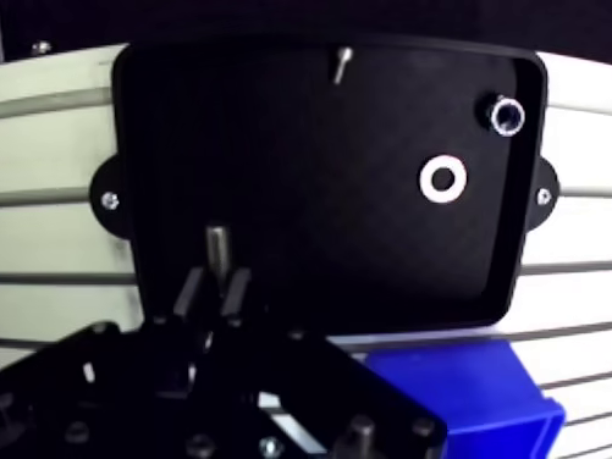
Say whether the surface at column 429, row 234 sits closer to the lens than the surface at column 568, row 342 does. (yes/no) yes
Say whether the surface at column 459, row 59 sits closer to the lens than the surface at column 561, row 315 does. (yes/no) yes
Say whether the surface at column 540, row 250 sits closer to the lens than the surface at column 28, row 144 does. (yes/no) no
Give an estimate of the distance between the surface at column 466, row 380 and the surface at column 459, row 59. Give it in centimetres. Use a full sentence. From the surface at column 466, row 380 to the surface at column 459, row 59 it is 16.8 cm.
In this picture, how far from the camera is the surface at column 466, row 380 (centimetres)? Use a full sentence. The surface at column 466, row 380 is at a depth of 23.8 cm.
